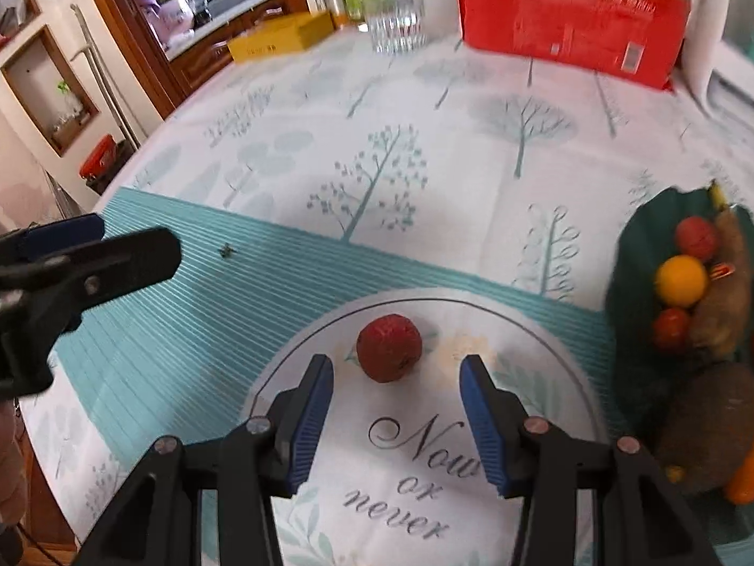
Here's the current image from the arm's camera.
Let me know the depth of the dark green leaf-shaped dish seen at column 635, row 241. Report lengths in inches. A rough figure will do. 6
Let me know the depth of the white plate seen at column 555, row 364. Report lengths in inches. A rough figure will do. 6
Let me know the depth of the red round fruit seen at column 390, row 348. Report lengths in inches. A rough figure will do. 6
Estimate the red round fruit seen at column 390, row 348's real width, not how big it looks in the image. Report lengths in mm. 33
